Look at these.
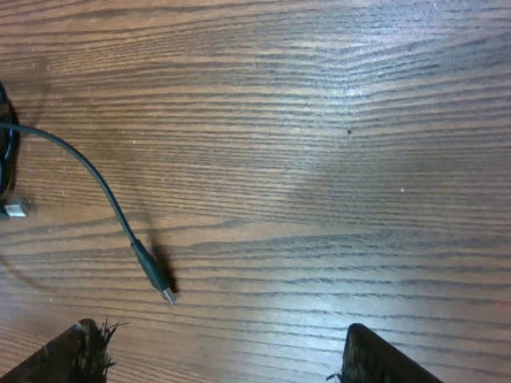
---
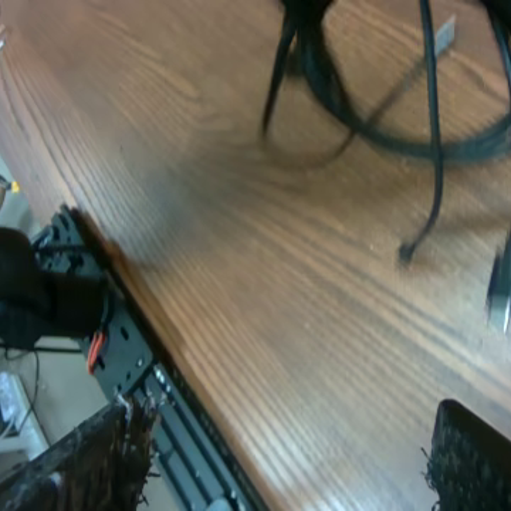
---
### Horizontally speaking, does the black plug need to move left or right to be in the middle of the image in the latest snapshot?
left

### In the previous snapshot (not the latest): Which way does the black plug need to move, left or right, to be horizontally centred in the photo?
right

